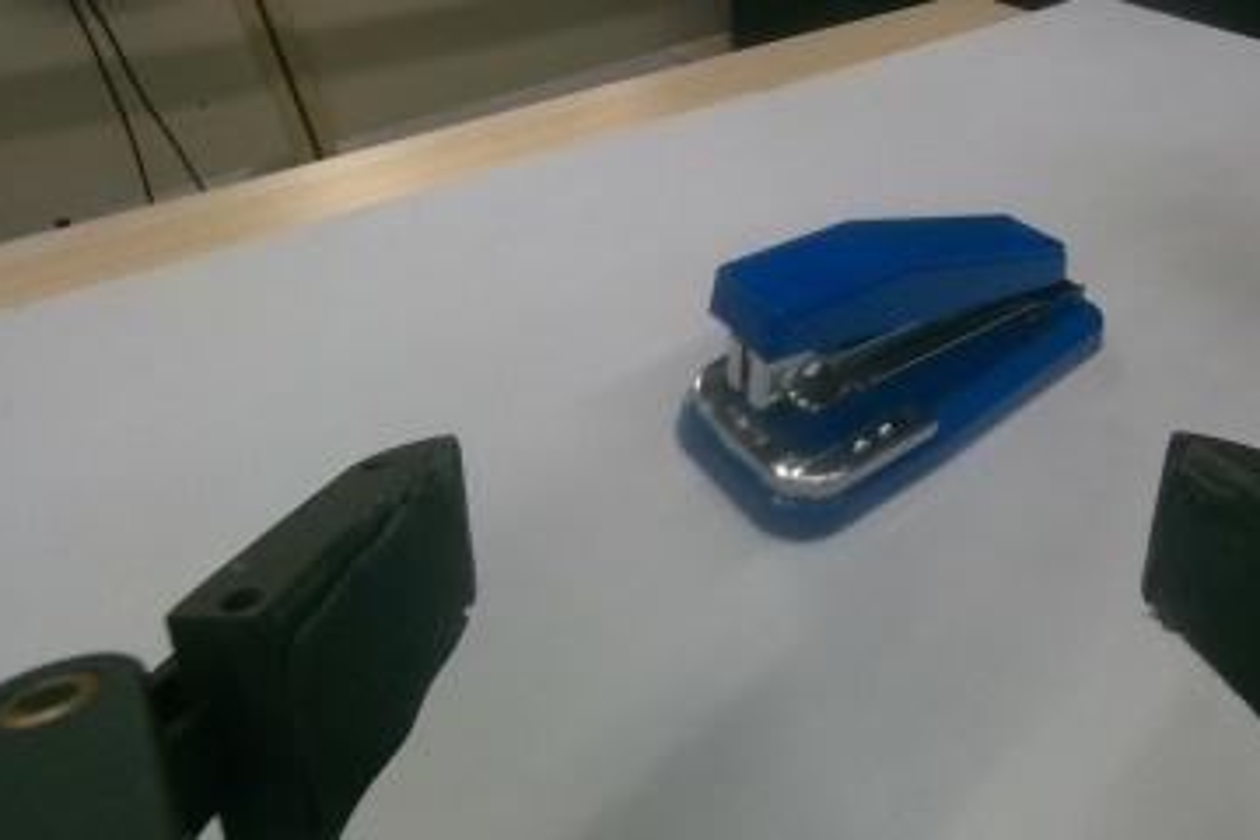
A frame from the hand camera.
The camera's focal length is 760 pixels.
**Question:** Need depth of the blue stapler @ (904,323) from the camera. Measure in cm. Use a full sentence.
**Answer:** The camera is separated from the blue stapler @ (904,323) by 18.5 centimeters.

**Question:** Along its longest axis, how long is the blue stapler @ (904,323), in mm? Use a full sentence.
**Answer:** Measured along its longest side, the blue stapler @ (904,323) is about 117 millimeters.

